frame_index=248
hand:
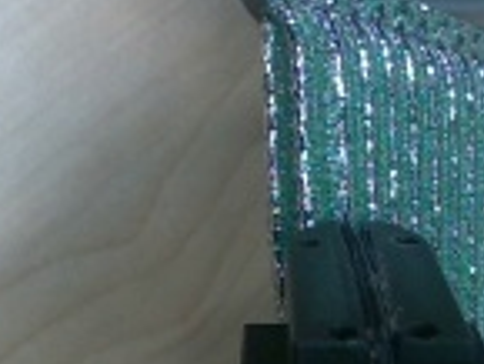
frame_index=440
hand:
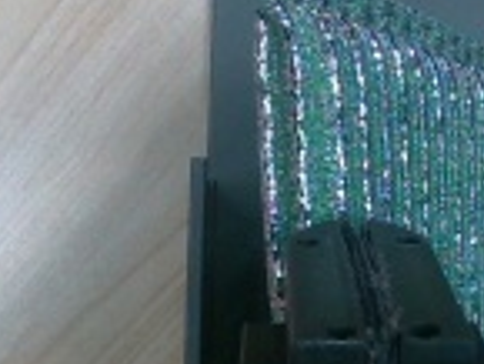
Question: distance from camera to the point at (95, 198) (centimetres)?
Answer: 18.3 cm

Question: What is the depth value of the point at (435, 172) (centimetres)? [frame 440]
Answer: 15.2 cm

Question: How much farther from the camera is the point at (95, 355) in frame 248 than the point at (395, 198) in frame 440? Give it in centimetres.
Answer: 5.0 cm

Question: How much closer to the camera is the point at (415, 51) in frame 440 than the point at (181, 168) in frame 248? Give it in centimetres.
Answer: 4.1 cm

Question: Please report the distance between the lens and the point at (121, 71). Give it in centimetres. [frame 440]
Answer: 18.7 cm

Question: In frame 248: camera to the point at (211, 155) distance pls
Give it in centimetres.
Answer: 19.8 cm

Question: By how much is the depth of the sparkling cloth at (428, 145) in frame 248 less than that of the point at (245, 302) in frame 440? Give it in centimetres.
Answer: 2.6 cm

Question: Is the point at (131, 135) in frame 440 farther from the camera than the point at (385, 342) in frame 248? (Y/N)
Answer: Y

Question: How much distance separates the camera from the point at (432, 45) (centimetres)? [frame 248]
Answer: 16.1 cm

